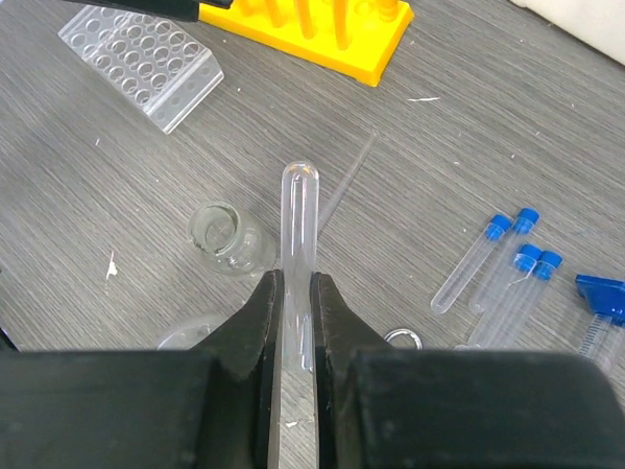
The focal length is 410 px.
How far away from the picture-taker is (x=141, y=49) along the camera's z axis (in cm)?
35.0

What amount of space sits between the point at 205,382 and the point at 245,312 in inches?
2.45

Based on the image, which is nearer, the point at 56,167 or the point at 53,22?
the point at 56,167

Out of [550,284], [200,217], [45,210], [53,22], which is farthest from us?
[53,22]

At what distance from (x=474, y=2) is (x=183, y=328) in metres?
0.37

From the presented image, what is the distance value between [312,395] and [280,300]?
0.656ft

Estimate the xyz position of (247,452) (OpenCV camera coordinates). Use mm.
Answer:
(-10, 35, 65)

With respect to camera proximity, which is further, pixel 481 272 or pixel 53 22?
pixel 53 22

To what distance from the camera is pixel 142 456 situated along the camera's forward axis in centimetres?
3.0

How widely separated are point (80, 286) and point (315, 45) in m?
0.28

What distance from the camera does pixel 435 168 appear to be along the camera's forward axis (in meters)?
0.32

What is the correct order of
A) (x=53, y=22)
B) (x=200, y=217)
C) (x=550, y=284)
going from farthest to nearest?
(x=53, y=22) > (x=550, y=284) > (x=200, y=217)

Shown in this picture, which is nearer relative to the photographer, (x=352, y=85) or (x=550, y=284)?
(x=550, y=284)

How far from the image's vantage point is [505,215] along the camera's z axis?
30.6 cm

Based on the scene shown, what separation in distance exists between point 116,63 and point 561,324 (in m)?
0.41

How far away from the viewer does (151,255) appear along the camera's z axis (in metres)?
0.33

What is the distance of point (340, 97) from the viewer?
348 millimetres

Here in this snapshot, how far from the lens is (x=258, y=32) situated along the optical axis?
361 millimetres

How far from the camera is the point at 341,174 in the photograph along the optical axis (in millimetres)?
330

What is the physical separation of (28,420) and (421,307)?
0.29 m

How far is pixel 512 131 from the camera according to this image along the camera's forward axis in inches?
12.64

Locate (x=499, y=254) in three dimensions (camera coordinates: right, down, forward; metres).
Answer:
(0.134, 0.014, 0.296)

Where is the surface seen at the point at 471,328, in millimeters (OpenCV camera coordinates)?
(111, 66, 289)
